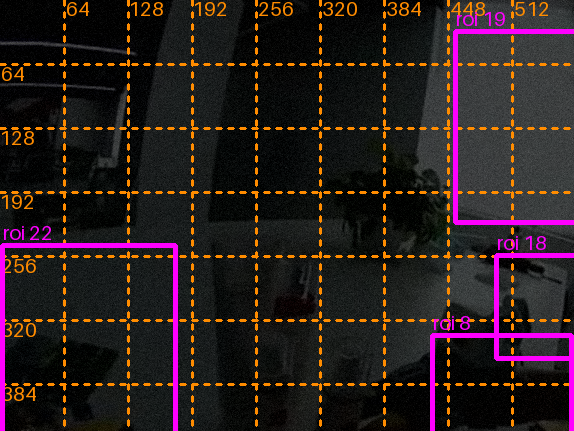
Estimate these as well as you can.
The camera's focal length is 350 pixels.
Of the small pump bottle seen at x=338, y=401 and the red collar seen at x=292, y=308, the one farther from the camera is the red collar.
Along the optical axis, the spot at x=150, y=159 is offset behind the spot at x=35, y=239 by 1901 mm.
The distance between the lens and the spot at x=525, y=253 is 1335 mm.
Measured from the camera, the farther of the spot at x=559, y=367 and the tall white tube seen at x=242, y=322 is the spot at x=559, y=367.
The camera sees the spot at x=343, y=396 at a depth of 232 mm.
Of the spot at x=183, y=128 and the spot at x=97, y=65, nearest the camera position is the spot at x=183, y=128.
